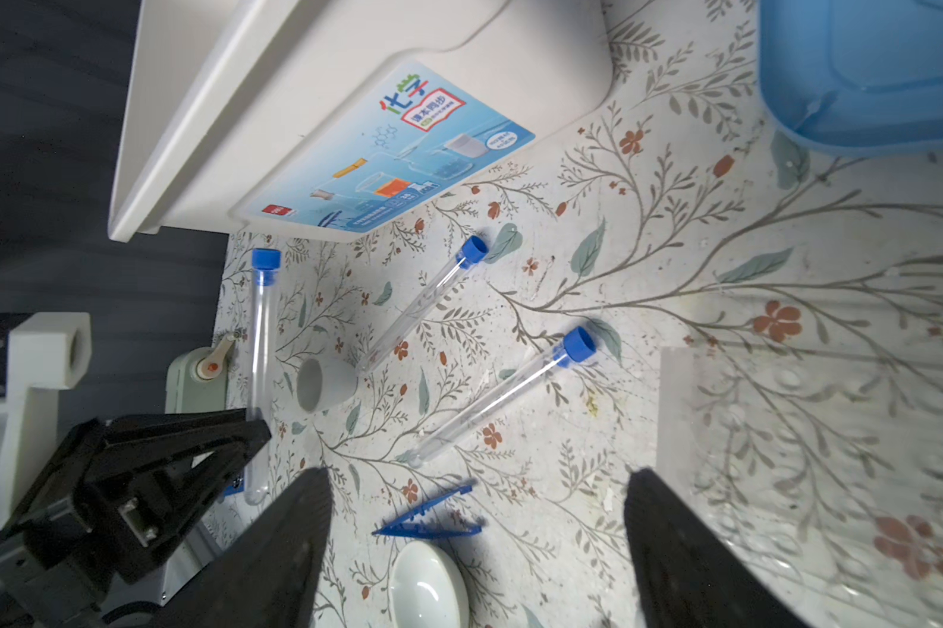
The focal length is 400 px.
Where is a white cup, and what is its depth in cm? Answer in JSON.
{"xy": [327, 377], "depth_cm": 32.2}
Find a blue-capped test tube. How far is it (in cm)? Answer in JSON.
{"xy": [473, 251], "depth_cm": 26.5}
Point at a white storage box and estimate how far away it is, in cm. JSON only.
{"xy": [358, 53], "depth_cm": 15.4}
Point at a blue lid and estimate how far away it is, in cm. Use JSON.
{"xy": [267, 258], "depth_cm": 23.7}
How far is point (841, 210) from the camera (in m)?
0.155
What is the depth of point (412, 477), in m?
0.290
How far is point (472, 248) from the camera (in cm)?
26.4
